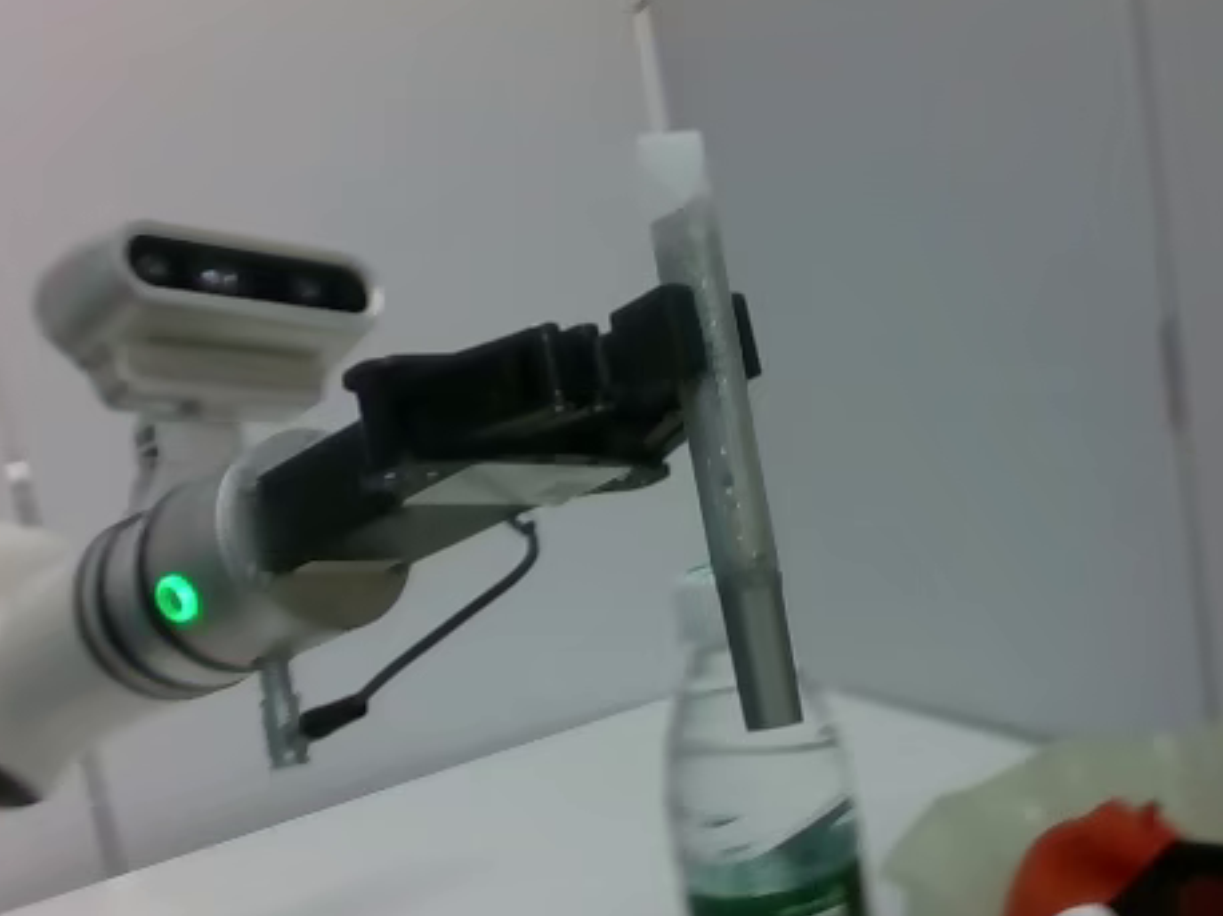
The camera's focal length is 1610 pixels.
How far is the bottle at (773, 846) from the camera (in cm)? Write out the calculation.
Physical size ~ 5.7 cm
Opposite edges: (679, 862), (858, 832)
Apparent size = sqrt((858 - 679)**2 + (862 - 832)**2) = 181 px
Distance = focal length * physical size / apparent size = 1610 * 5.7 / 181 = 50.7 cm
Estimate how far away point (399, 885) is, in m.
0.810
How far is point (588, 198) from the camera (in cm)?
101.7
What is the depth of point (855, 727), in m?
0.935
